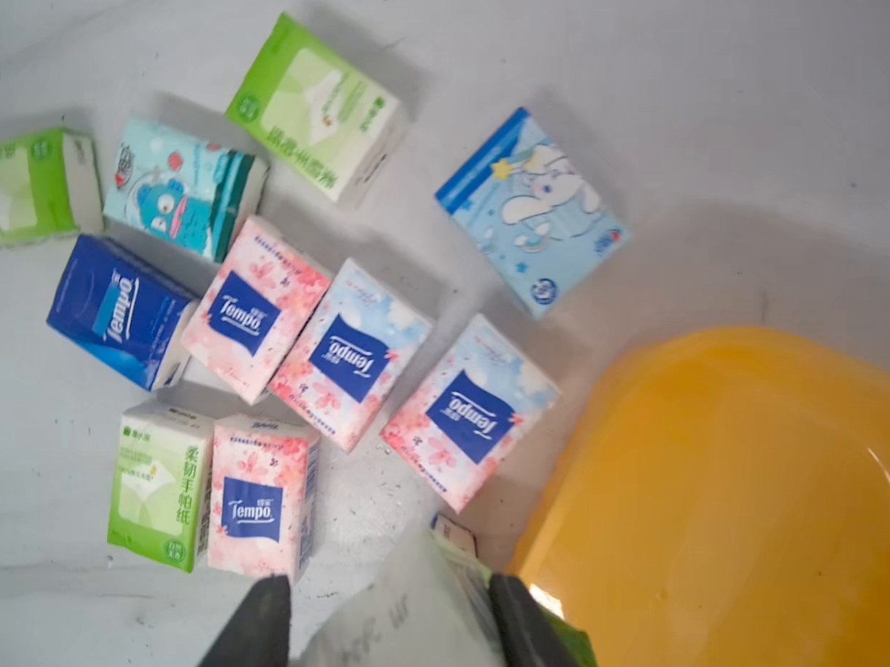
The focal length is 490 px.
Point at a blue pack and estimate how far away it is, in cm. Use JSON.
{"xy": [121, 310], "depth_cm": 25.4}
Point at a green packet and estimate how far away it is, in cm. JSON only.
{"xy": [24, 184], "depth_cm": 25.9}
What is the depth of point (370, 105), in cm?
22.0
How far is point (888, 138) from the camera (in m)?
0.209
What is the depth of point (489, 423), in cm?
22.1
